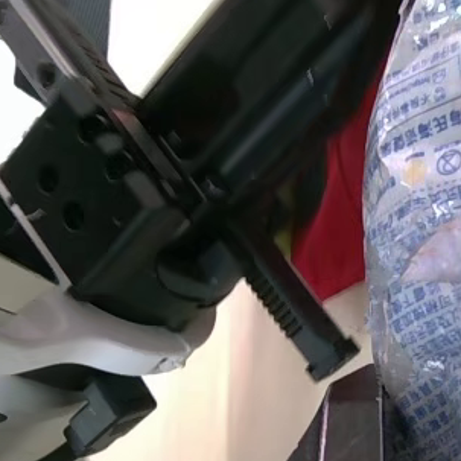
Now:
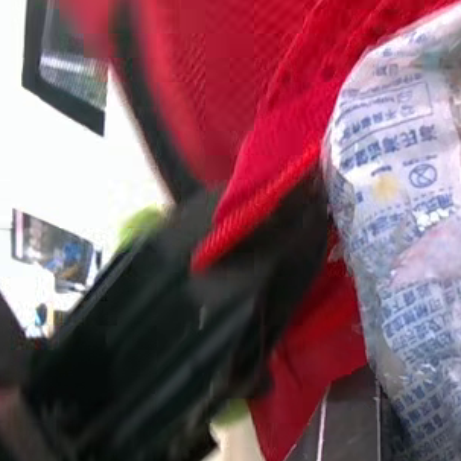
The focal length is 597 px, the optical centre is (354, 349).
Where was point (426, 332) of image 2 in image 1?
moved
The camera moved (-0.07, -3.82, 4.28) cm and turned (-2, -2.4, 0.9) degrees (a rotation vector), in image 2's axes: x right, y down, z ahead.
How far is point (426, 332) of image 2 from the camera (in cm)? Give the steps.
In image 1: it moved, so can't triangulate
Depth by eye ≈ 6.8 cm
